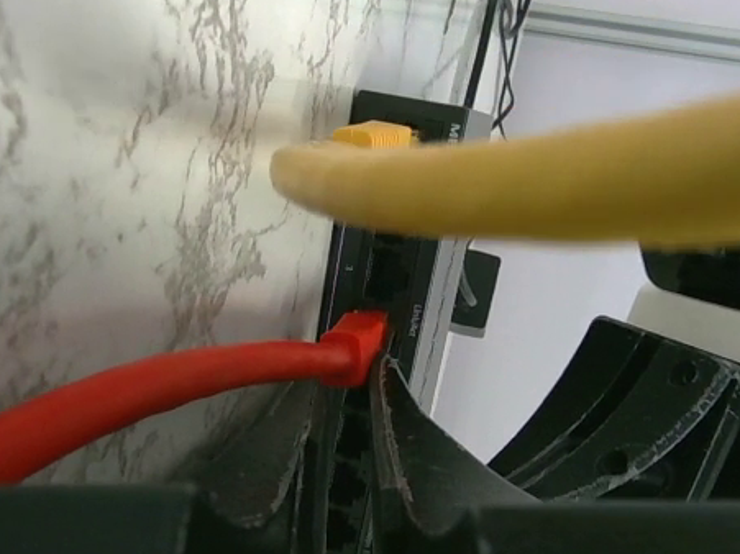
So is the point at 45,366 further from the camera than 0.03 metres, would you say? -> yes
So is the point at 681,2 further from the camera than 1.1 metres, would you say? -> no
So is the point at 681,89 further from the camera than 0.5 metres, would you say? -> yes
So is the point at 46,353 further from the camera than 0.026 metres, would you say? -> yes
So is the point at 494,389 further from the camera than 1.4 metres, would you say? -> no
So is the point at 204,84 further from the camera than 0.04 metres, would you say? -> yes
